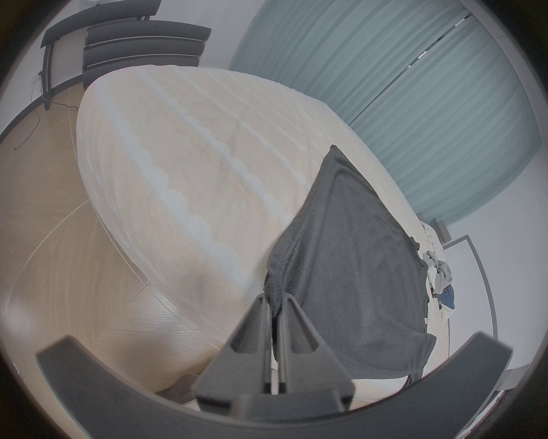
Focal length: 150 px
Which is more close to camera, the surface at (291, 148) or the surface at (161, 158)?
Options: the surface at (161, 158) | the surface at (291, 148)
the surface at (161, 158)
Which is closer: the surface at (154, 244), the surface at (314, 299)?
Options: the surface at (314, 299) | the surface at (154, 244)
the surface at (154, 244)
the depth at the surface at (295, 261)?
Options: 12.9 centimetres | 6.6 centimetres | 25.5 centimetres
12.9 centimetres
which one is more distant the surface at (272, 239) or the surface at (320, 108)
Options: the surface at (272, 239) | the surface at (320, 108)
the surface at (320, 108)
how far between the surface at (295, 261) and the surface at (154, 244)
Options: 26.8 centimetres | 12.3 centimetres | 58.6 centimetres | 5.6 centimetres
12.3 centimetres
